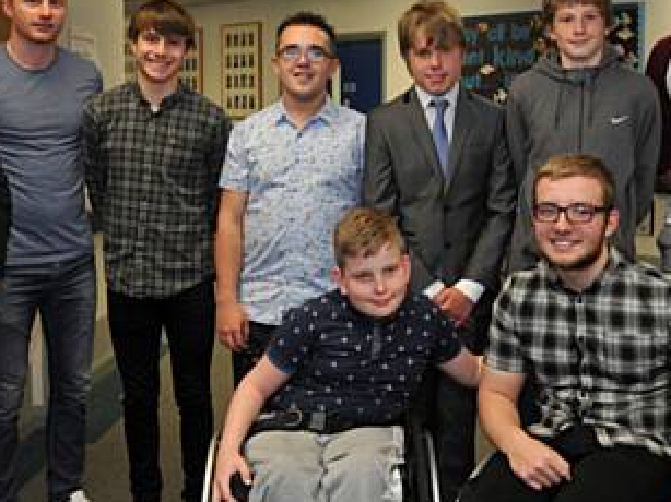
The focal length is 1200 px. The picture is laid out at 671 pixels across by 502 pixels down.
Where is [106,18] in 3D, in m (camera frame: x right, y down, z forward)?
(-1.17, -1.19, 6.34)

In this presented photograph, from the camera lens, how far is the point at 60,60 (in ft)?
10.9

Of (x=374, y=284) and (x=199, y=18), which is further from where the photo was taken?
(x=199, y=18)

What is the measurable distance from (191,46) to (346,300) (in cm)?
108

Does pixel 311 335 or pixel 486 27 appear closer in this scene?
pixel 311 335

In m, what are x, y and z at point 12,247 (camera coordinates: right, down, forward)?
(-0.85, -0.01, 3.23)

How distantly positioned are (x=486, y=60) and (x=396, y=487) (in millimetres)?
8253

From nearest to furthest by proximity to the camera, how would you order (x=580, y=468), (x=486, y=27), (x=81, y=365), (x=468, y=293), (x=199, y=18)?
(x=580, y=468)
(x=468, y=293)
(x=81, y=365)
(x=486, y=27)
(x=199, y=18)

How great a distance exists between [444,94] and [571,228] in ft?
2.46

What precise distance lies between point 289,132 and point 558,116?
0.66 metres

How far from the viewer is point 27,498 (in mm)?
3928

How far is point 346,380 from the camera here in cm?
247

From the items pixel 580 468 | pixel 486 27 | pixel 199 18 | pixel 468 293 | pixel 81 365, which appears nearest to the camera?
pixel 580 468

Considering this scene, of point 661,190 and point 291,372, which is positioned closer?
point 291,372

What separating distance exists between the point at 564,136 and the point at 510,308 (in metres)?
0.61

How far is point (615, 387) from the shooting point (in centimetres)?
229

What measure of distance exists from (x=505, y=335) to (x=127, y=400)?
143cm

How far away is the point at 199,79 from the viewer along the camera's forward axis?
14.0 metres

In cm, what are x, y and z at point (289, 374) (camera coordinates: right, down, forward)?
(-9, 25, 246)

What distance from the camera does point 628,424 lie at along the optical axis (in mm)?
2268

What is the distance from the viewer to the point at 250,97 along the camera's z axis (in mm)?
13273

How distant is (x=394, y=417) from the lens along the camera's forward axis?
8.13 feet

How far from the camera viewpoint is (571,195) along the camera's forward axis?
87.8 inches
